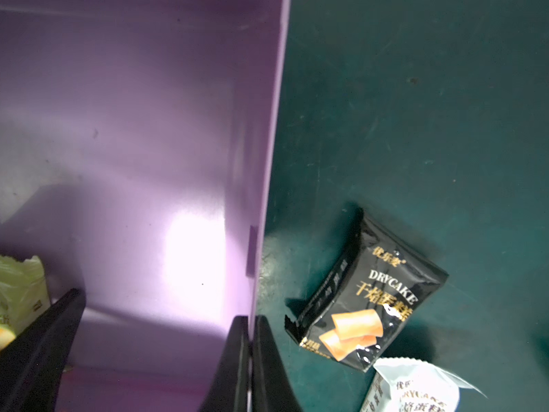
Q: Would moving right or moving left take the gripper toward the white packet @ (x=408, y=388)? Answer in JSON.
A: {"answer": "right"}
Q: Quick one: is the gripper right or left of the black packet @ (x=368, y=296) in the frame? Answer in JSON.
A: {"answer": "left"}
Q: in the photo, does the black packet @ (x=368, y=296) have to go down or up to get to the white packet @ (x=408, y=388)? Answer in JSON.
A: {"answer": "down"}
